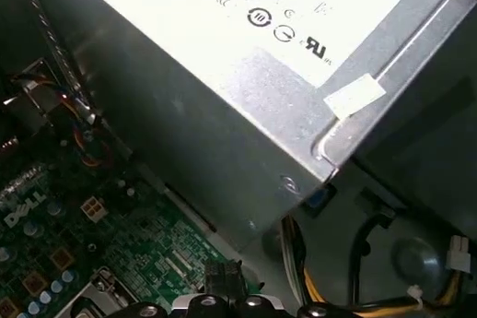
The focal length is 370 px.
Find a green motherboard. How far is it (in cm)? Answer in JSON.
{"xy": [56, 219], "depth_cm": 21.5}
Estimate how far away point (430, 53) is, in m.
0.097
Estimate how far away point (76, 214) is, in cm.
21.7
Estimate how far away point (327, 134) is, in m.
0.087
